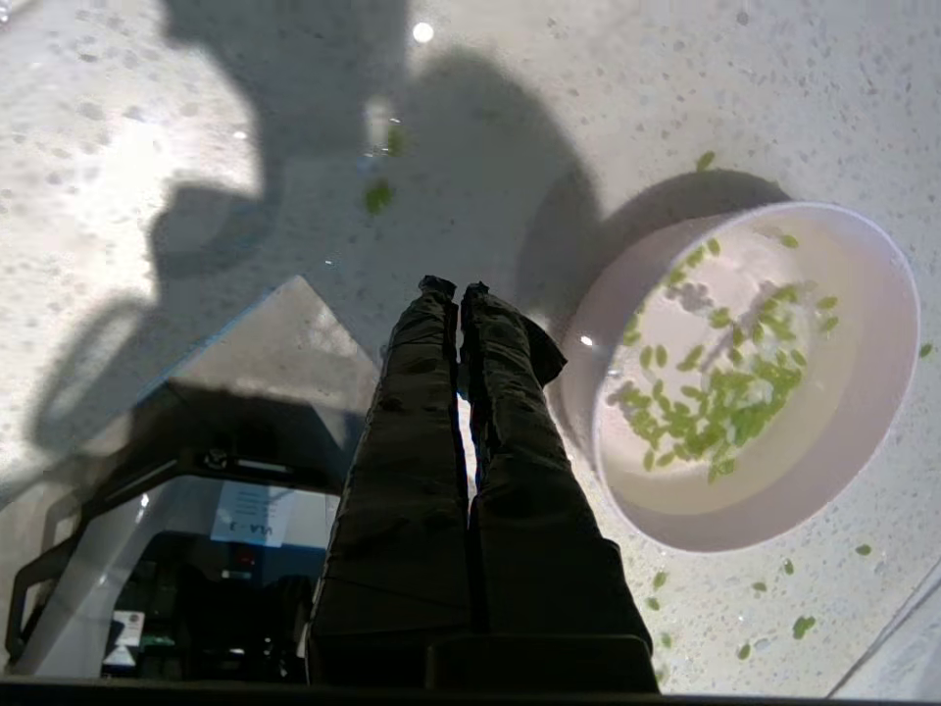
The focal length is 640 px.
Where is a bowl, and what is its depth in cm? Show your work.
Pixel: (800, 253)
Edges: (665, 228), (831, 500)
Apparent size = sqrt((831 - 665)^2 + (500 - 228)^2) = 319 px
True size: about 12.1 cm
Depth = focal length * true size / apparent size = 640 * 12.1 / 319 = 24.3 cm
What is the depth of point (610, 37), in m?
0.212
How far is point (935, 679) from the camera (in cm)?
38.0
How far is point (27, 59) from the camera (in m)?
0.171
